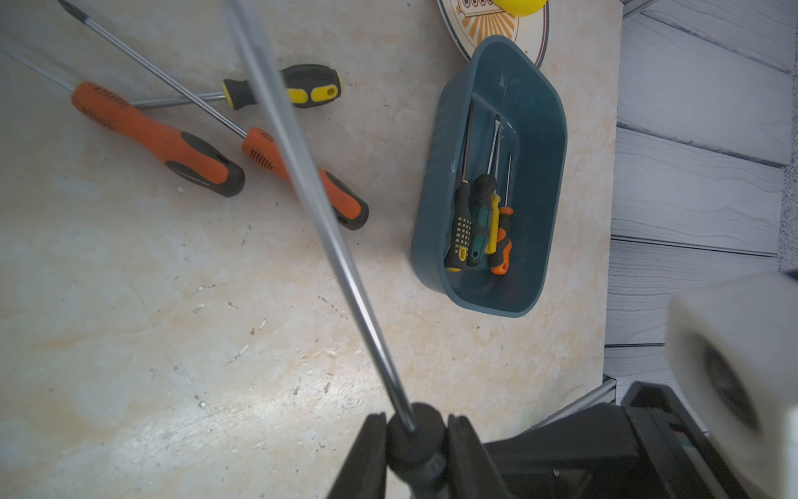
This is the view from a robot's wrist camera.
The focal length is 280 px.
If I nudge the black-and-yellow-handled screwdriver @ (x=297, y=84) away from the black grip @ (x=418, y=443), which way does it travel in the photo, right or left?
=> left
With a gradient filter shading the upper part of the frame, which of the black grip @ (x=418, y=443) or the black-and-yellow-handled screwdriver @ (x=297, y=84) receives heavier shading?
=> the black-and-yellow-handled screwdriver
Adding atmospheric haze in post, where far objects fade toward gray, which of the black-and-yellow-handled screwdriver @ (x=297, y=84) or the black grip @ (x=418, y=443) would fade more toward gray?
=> the black-and-yellow-handled screwdriver
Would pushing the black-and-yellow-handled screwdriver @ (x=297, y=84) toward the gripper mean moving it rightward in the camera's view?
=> yes
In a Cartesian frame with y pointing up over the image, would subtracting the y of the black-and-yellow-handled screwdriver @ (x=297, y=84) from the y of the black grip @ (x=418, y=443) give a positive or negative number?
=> negative
